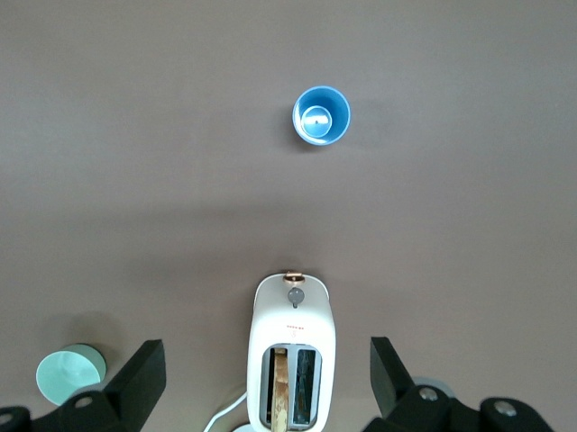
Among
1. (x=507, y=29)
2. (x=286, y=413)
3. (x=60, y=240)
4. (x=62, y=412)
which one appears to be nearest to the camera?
(x=62, y=412)

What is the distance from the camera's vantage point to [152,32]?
57.9 centimetres

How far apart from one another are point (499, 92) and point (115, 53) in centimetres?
65.8

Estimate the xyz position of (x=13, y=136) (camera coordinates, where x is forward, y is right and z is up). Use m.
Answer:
(0.611, -0.489, 0.144)

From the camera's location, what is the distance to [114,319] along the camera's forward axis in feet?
2.218

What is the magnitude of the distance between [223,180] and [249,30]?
256 millimetres

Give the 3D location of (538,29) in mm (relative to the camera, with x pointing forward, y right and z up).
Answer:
(574, 411, 313)

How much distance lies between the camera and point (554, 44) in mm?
578

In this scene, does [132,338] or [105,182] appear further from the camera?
[132,338]

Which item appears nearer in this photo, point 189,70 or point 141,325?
point 189,70

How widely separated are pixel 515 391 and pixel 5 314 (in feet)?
3.363

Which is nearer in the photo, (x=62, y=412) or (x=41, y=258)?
(x=62, y=412)

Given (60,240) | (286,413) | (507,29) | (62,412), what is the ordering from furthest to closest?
1. (60,240)
2. (507,29)
3. (286,413)
4. (62,412)

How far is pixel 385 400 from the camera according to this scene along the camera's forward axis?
0.127 metres

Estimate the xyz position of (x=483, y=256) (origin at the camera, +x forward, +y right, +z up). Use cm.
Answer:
(64.9, 36.1, -7.4)

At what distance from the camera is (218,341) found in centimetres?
68.5

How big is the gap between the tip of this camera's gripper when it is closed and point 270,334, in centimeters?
35.7

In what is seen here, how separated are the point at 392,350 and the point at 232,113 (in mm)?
543

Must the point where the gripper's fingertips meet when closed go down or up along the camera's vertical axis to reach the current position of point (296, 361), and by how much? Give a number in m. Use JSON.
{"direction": "down", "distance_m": 0.154}

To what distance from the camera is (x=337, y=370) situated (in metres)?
0.695

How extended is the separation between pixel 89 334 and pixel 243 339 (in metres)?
0.305

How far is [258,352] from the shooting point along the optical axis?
51.1 cm

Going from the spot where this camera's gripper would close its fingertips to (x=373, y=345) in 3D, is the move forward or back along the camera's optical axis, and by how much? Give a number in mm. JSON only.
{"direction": "back", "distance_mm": 21}

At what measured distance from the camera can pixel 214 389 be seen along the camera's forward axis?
0.705m

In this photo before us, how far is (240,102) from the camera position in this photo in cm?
59.9

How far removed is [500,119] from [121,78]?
659 millimetres

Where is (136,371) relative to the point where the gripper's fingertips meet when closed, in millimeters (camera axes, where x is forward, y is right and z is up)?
(-41, -44, 5)
